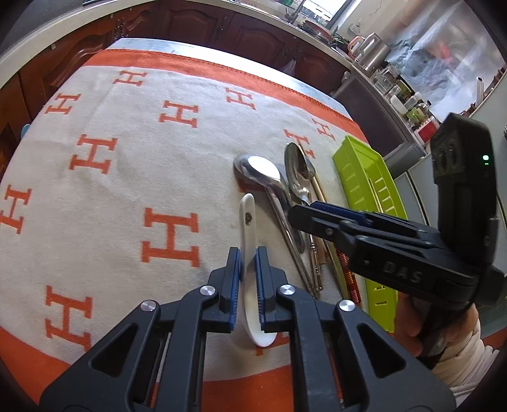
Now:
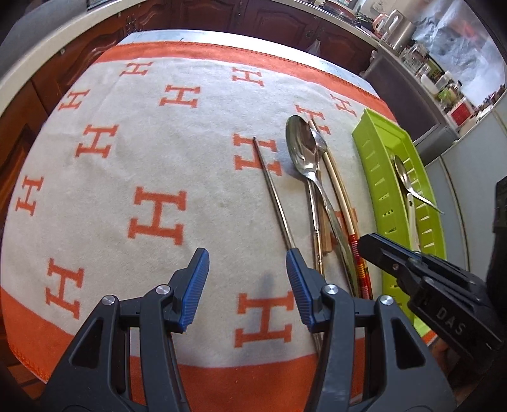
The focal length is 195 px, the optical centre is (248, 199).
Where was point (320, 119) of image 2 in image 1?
[306, 143]
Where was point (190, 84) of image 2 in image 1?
[188, 102]
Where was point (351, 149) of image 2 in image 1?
[333, 172]
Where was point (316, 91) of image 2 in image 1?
[300, 115]
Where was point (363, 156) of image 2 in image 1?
[344, 178]
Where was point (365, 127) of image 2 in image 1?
[345, 151]
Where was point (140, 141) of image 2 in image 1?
[143, 158]
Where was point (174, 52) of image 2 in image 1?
[167, 65]
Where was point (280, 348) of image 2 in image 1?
hidden
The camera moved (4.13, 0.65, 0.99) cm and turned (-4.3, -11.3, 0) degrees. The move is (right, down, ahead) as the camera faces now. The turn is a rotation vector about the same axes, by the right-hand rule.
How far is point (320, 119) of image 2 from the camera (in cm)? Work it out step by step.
Same point in image 1: (306, 143)
Lens distortion: too large to triangulate
Depth ≈ 24.5 cm
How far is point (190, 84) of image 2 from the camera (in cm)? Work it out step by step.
Same point in image 1: (188, 102)
Lens distortion: too large to triangulate
Depth ≈ 21.4 cm
